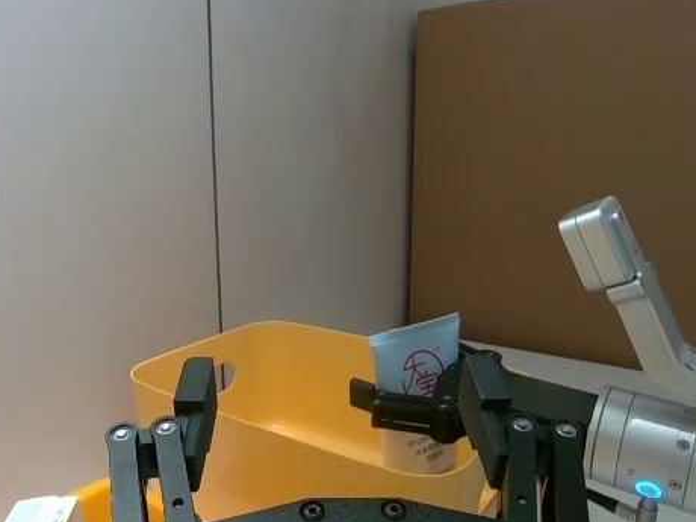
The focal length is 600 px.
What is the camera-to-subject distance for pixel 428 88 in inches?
36.46

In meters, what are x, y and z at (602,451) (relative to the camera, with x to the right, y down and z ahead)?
(0.141, 0.106, 0.334)

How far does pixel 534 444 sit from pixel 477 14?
0.83 metres

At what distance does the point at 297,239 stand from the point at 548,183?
0.38 meters

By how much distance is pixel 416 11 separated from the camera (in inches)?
36.93

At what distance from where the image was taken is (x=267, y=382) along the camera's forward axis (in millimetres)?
636

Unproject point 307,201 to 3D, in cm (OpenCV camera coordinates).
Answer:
(-5.1, -7.4, 74.7)

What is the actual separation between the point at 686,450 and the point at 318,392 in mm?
373

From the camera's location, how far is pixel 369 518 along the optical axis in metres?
0.13

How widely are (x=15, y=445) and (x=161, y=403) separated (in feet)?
0.38

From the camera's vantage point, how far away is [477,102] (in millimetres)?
890

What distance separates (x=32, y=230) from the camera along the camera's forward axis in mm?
434

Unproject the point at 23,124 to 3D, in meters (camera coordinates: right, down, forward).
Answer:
(-0.235, -0.099, 0.419)

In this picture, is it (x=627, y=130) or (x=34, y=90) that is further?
(x=627, y=130)

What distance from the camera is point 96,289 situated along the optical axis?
49.0cm

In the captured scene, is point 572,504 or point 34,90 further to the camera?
point 34,90

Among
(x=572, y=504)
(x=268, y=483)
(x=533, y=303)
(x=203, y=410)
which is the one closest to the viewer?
(x=572, y=504)

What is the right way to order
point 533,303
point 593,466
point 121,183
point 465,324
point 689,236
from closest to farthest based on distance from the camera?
1. point 593,466
2. point 121,183
3. point 689,236
4. point 533,303
5. point 465,324

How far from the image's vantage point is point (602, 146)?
81.3cm

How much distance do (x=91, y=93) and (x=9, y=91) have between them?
2.71 inches

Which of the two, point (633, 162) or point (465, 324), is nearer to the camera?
point (633, 162)

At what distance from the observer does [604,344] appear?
0.86m

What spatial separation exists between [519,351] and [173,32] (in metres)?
0.67
